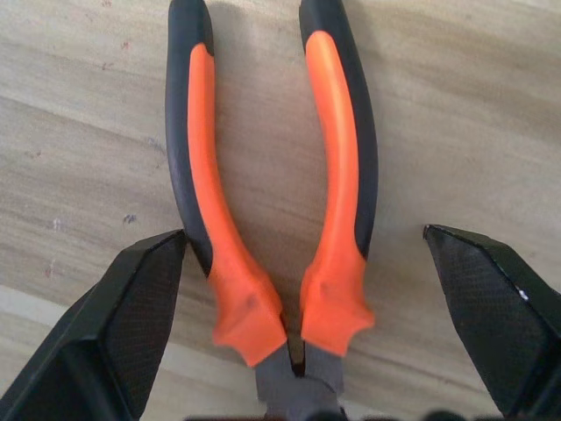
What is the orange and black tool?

A pair of pliers

If I'm looking through this camera, how far away is the spot at pixel (409, 391) in cm?

It's 10.8 cm away.

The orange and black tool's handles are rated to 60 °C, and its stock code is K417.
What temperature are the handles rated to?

The handles are rated to 60 °C.

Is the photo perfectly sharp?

No, it looks somewhat soft, especially near the bottom.

What distance is the orange-and-black pliers @ (333, 175) from the camera at in cm?

I'd say 9.1 cm.

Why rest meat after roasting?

Resting helps the meat keep its juices when it is cut.

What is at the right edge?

A dark gripper finger is at the right edge.

How far from the camera would you say the spot at pixel (268, 408) is in cm?

That's 8.2 cm.

The spot at pixel (525, 181) and the spot at pixel (133, 405): which one is nearer to the camera?

It's the spot at pixel (133, 405).

